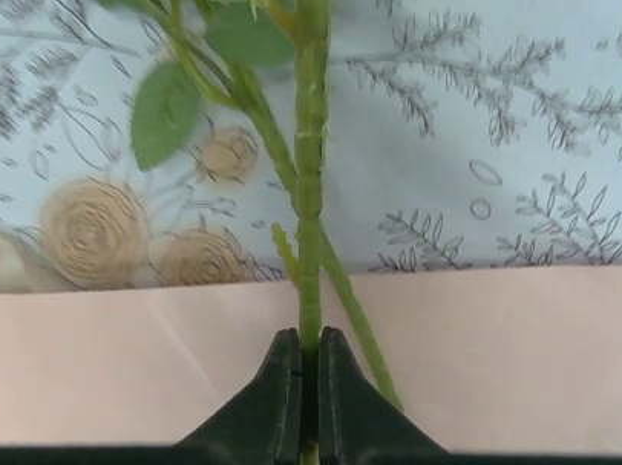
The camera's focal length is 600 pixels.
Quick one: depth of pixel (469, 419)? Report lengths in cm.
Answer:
Pixel (469, 419) lies at roughly 19.2 centimeters from the camera.
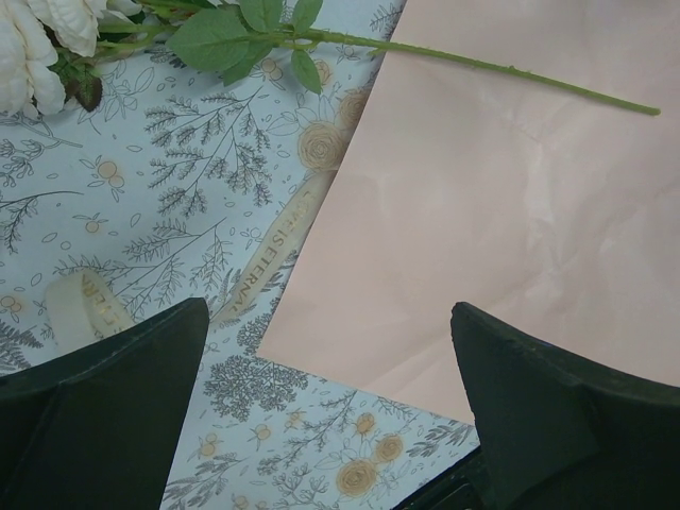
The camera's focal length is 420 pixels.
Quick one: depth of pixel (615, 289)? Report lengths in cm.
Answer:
Pixel (615, 289) lies at roughly 43.0 centimeters from the camera.
